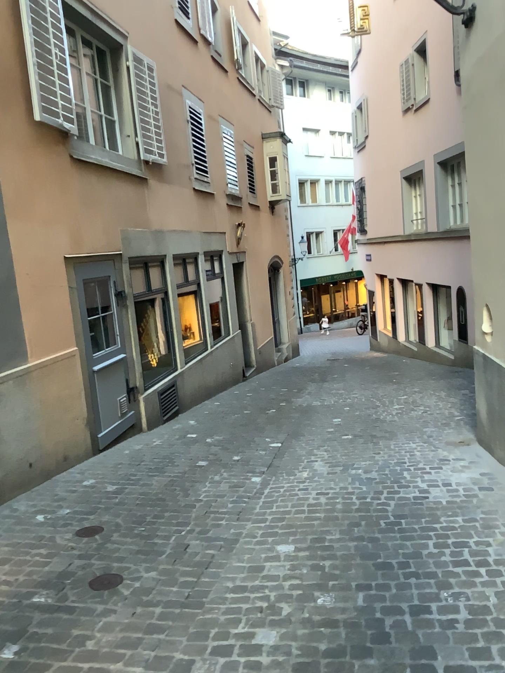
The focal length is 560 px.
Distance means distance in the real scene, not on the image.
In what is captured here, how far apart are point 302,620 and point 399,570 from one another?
63cm

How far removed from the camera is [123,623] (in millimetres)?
2551

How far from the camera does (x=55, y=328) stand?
4.92 meters

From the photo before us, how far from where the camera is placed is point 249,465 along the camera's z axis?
16.3 ft

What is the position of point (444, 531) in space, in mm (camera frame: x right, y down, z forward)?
(1108, 1158, 3201)

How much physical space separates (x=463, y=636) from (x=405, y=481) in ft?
6.39

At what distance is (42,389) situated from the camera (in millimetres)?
4754

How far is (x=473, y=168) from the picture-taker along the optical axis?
444cm

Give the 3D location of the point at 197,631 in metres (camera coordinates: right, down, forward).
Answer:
(-0.24, 1.32, 2.44)

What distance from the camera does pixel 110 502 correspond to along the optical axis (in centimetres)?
418

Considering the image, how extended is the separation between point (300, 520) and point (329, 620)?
118 centimetres

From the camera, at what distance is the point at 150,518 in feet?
12.6

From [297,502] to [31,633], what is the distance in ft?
6.43

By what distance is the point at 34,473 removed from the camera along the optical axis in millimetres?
4598

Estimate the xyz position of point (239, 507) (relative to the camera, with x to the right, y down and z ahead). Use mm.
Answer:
(-85, 1262, 3951)

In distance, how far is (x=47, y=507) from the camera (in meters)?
4.12

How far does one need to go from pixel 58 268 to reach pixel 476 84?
369 centimetres
